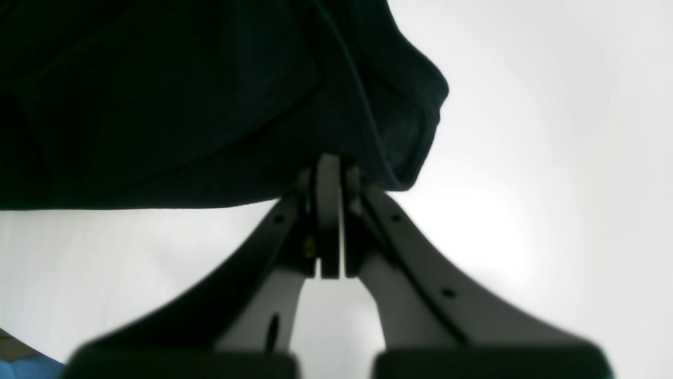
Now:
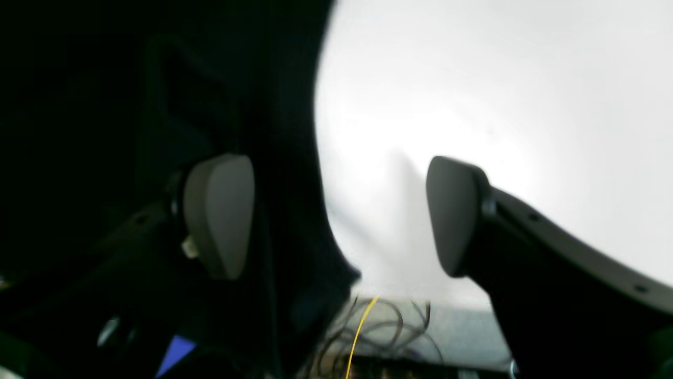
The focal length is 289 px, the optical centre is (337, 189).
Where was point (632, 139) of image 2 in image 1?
[570, 312]
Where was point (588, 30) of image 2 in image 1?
[524, 213]
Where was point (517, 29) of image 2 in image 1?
[463, 205]
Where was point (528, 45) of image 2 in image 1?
[473, 220]
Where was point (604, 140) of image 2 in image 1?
[545, 310]
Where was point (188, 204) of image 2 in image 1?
on the gripper
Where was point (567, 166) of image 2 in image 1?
hidden
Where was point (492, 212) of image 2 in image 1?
on the gripper
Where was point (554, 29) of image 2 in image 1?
[495, 209]
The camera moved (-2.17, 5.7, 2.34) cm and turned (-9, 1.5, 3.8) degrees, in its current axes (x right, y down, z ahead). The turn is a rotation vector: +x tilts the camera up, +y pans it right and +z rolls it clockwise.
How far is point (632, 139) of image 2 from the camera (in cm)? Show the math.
Same point in image 1: (570, 312)
Lens distortion: small
Corrected for the turn = (570, 312) rotated by (9, -1.5, -3.8) degrees = (553, 245)
Parallax in y = 245 - 139 = 106 px
Pixels from centre = 245 - 189 = 56 px
Depth = (focal length * move down - pixels from centre * move ahead) / parallax = (289 * 5.7 - 56 * 2.34) / 106 = (1647.3 - 131.04) / 106 = 1516.26 / 106 = 14.3 cm
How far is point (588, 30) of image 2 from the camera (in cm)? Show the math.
Same point in image 1: (524, 213)
Lens distortion: small
Corrected for the turn = (524, 213) rotated by (9, -1.5, -3.8) degrees = (514, 155)
Parallax in y = 155 - 30 = 125 px
Pixels from centre = 155 - 189 = -34 px
Depth = (focal length * move down - pixels from centre * move ahead) / parallax = (289 * 5.7 - (-34) * 2.34) / 125 = (1647.3 - (-79.56)) / 125 = 1726.86 / 125 = 13.8 cm
